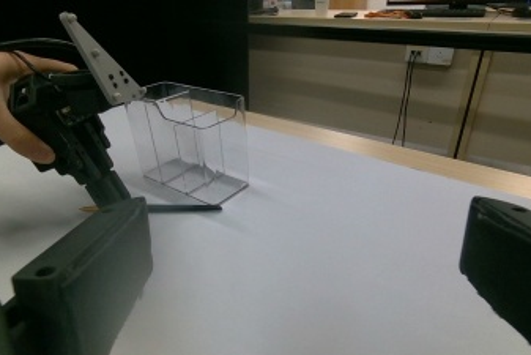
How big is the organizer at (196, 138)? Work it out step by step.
Real size ≈ 12.1 cm
Edges: (187, 85), (187, 193)
Size in pixels = 193 - 85 = 108 px
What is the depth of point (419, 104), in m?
1.404
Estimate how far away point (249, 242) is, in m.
0.301
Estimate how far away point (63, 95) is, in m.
0.285
